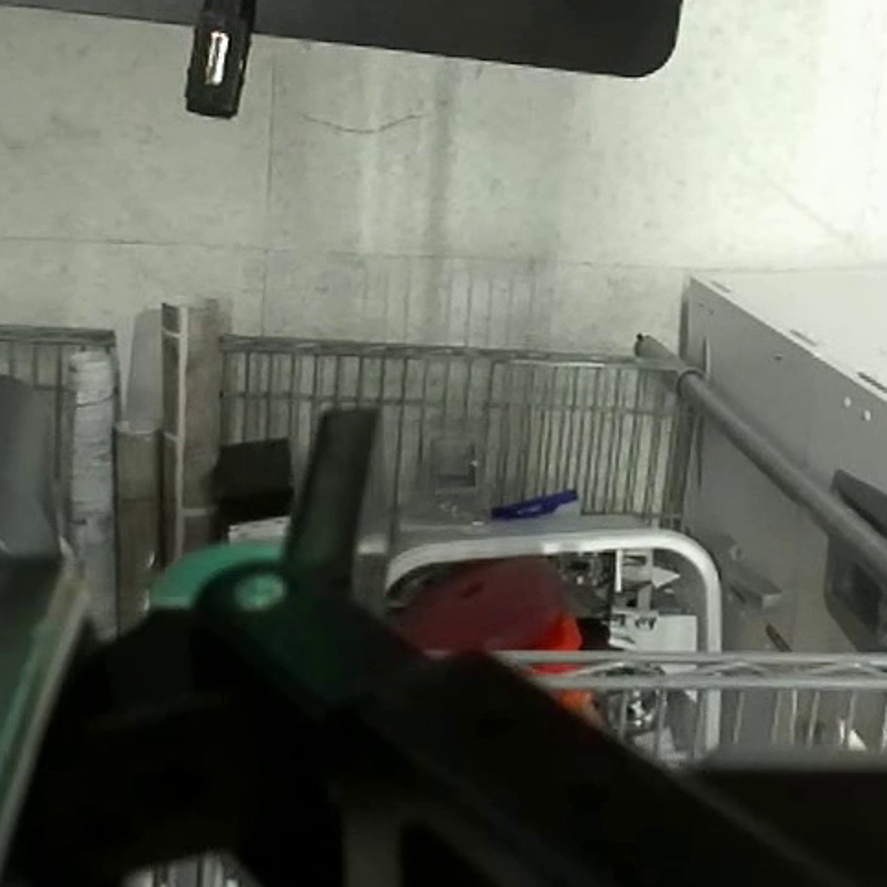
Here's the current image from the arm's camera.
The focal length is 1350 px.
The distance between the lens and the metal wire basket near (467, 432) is 133.9 cm.
